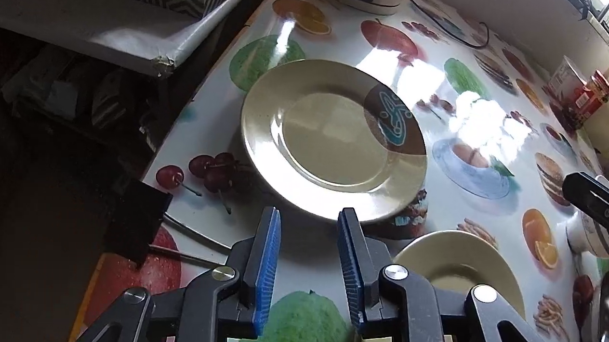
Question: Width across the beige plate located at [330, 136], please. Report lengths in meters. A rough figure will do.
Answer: 0.15m.

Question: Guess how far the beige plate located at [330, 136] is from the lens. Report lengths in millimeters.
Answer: 226mm.

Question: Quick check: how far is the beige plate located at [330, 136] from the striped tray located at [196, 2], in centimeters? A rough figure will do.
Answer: 20cm.

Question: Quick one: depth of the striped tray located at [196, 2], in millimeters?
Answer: 269mm.

